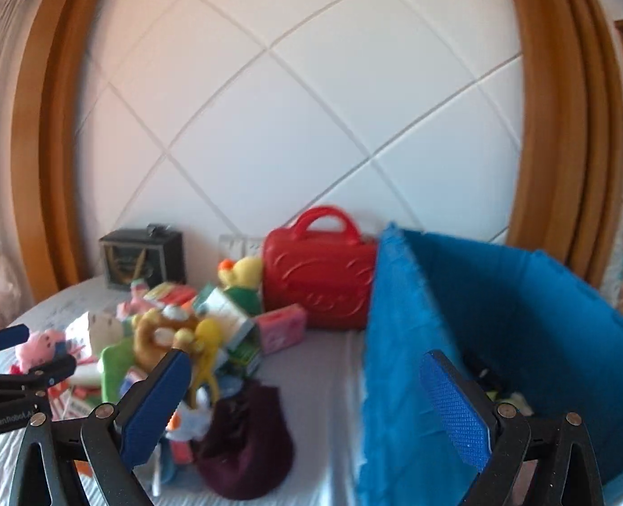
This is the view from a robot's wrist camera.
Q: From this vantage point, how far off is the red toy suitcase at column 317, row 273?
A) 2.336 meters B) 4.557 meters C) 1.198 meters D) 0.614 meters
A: D) 0.614 meters
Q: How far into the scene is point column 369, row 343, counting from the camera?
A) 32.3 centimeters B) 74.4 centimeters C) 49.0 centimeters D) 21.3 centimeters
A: C) 49.0 centimeters
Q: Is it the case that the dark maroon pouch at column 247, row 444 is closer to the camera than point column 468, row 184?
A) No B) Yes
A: B) Yes
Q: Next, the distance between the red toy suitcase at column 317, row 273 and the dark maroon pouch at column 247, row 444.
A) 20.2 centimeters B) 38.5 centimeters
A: B) 38.5 centimeters
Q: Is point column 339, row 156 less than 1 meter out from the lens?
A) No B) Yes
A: B) Yes
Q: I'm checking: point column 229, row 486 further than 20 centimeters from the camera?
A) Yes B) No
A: A) Yes
